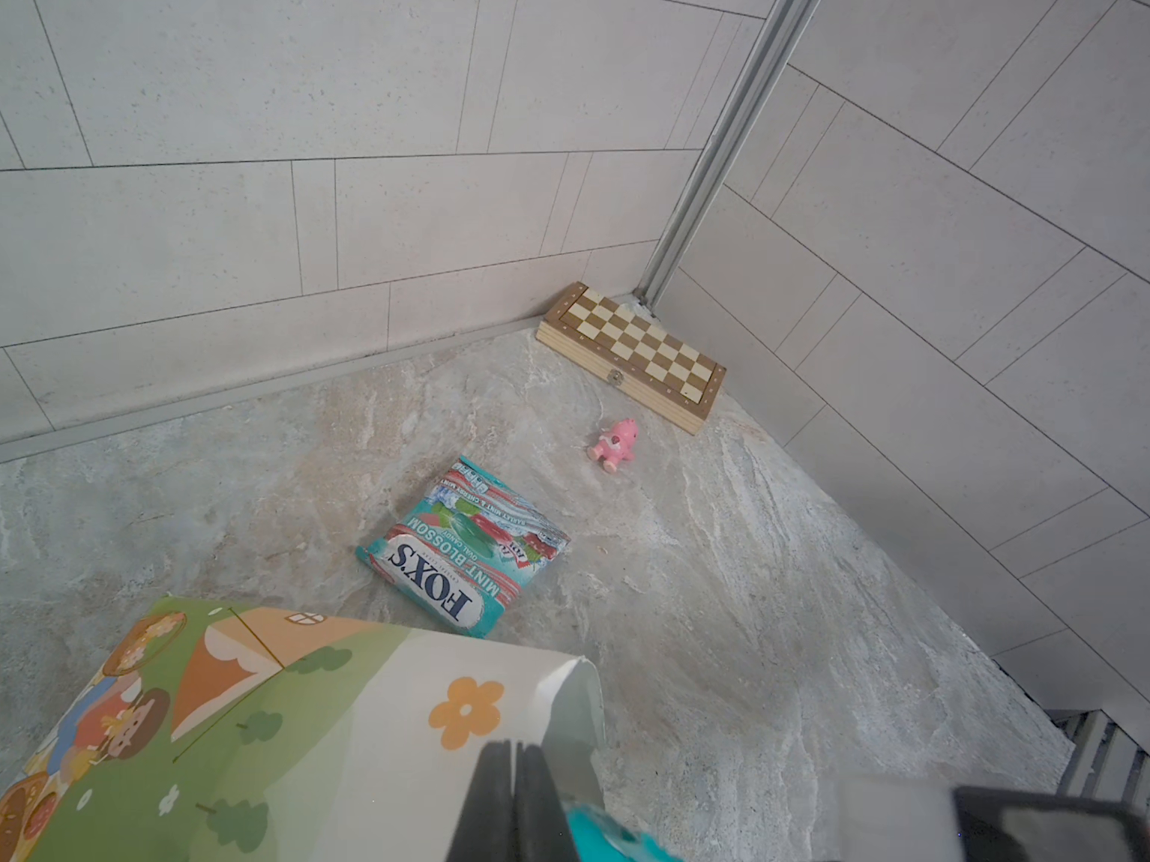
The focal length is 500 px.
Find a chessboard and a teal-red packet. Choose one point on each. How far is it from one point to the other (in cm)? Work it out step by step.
Chessboard: at (619, 345), depth ≈ 67.0 cm
Teal-red packet: at (474, 538), depth ≈ 45.9 cm
Offset in the image plane ≈ 28.4 cm
Depth offset = 67.0 − 45.9 = 21.1 cm
Total distance = √(offset in the image plane² + depth offset²) = √(28.4² + 21.1²) = 35.4 cm
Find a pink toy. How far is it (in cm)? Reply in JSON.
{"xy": [614, 447], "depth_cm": 57.1}
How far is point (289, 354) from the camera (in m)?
0.55
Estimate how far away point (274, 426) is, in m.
0.50
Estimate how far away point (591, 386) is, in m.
0.65
